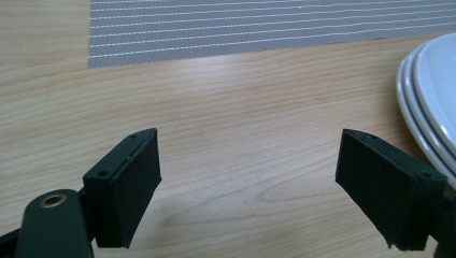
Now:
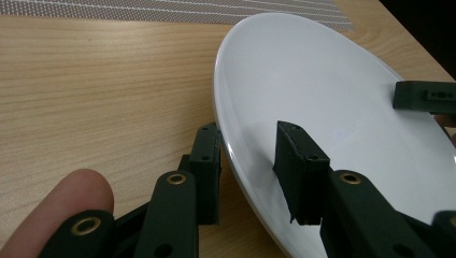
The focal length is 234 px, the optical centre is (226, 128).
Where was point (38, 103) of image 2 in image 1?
[215, 120]
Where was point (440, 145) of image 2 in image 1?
out of view
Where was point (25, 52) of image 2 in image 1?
[201, 83]
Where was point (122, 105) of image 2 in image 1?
[272, 121]
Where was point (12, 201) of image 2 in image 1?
[213, 192]
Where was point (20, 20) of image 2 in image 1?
[195, 61]
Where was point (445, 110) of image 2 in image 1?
out of view
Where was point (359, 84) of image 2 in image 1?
out of view
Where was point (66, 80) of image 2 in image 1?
[229, 102]
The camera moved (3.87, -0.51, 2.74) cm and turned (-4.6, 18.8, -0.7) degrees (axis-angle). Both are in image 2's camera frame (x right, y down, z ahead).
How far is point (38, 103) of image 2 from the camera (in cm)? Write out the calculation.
Same point in image 1: (215, 120)
Lens distortion: small
With the camera's turn undone = (215, 120) rotated by (4.6, -18.8, 0.7) degrees = (134, 99)
Parallax in x = 134 − 38 = 96 px
Pixels from centre = 134 − 226 = -92 px
Depth = (focal length × move right − pixels from centre × move ahead) / parallax = (234 × 3.87 − (-92) × 2.74) / 96 = (905.58 − (-252.08)) / 96 = 1157.66 / 96 = 12.1 cm
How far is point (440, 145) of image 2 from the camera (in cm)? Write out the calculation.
Same point in image 1: out of view, so can't triangulate
Estimated depth ≈ 18.4 cm
